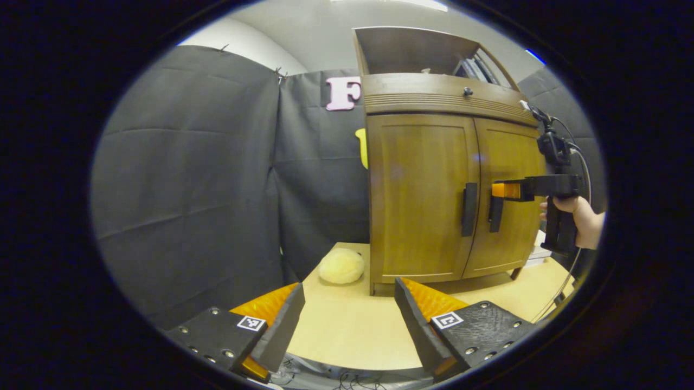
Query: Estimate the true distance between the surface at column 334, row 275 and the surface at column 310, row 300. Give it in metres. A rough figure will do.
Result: Around 0.12 m.
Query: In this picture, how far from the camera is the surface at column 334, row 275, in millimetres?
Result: About 494 mm.
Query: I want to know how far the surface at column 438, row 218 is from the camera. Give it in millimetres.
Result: The camera is 355 mm from the surface at column 438, row 218.
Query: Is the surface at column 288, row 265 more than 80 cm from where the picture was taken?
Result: Yep.
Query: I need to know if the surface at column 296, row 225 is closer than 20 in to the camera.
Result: Nope.
